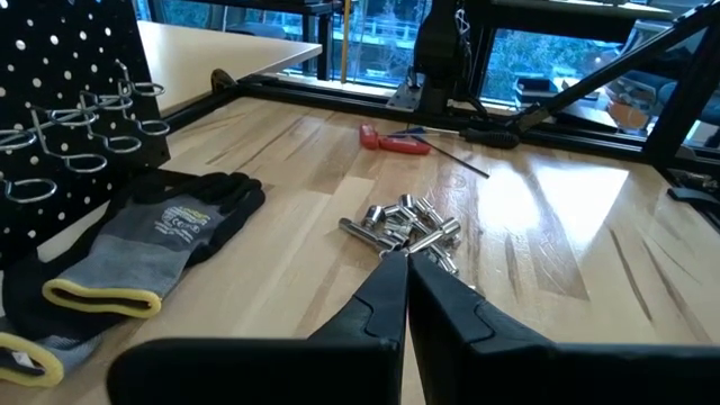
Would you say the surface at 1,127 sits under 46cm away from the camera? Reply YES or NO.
YES
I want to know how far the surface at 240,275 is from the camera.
30.9cm
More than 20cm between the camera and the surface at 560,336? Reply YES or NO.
YES
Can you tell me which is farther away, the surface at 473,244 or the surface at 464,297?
the surface at 473,244
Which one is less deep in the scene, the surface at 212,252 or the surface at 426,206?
the surface at 212,252
